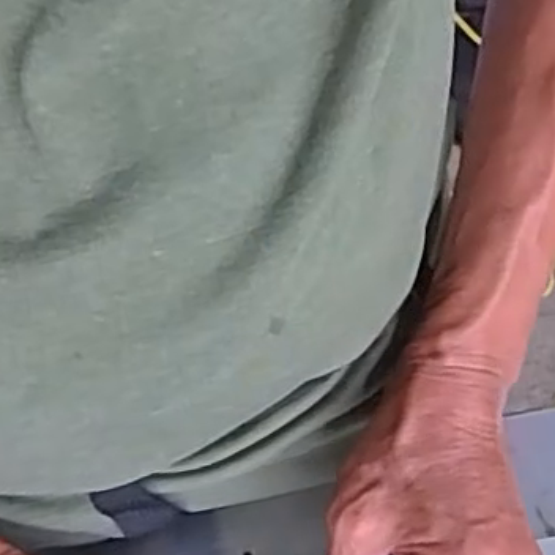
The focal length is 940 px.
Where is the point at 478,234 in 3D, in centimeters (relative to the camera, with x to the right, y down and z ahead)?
(7.6, -1.6, 35.6)

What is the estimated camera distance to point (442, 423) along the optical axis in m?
0.343

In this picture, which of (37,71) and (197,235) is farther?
(197,235)

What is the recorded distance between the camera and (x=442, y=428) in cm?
34.2

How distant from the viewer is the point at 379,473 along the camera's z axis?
34.0 centimetres

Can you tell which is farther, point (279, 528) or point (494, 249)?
point (279, 528)

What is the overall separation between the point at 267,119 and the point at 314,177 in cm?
2.0

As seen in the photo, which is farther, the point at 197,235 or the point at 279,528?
the point at 279,528

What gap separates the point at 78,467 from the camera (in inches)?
12.33

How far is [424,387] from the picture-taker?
0.348 meters

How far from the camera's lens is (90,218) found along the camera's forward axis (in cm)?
24.5

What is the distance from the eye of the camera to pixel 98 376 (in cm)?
27.3

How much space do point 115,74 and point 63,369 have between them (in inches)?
3.24

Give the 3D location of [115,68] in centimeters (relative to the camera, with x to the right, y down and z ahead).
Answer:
(-4.0, -5.1, 24.7)

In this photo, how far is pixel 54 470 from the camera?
314mm

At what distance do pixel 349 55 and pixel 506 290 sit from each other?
0.424ft

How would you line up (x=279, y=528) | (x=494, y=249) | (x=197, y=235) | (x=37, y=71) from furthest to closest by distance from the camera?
(x=279, y=528) → (x=494, y=249) → (x=197, y=235) → (x=37, y=71)

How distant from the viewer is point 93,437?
0.293 m

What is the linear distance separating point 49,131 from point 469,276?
17.3cm

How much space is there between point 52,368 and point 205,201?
0.065 m

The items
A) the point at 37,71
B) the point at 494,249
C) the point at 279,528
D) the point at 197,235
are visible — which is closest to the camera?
the point at 37,71

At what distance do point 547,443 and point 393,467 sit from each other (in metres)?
0.129

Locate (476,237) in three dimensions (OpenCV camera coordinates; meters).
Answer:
(0.076, -0.015, 0.356)
